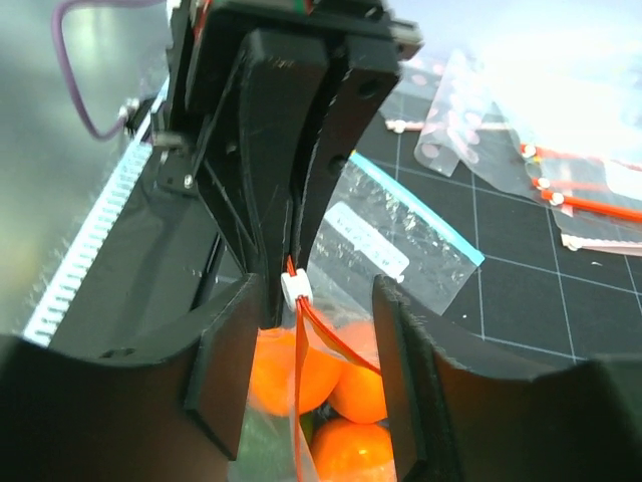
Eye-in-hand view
| the orange fruit at 348,451 distance from viewpoint | 28.6 centimeters |
| side shift to align with the orange fruit at 348,451 | 2.2 centimeters to the right |
